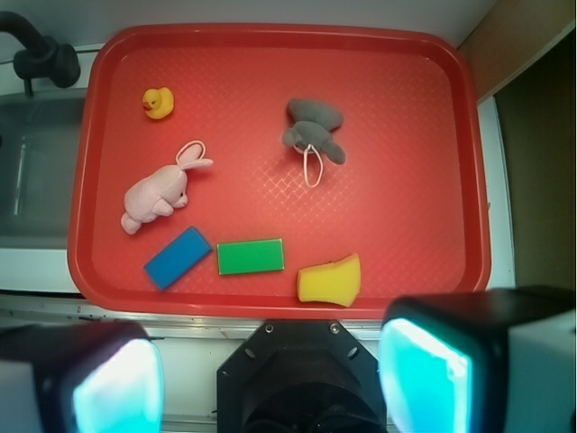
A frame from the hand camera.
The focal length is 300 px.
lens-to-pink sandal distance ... can't see any pink sandal
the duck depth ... 30.1 centimeters
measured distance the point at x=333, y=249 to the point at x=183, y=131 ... 19.8 centimeters
